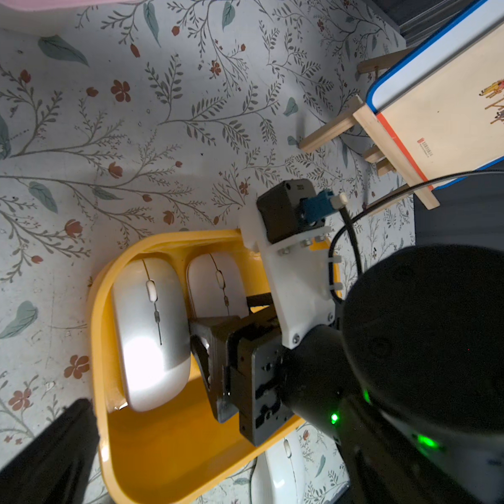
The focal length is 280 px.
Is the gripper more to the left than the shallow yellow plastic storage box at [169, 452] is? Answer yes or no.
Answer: No.
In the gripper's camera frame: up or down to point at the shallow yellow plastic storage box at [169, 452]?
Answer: Down.
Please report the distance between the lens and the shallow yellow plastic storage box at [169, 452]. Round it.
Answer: 21 centimetres.
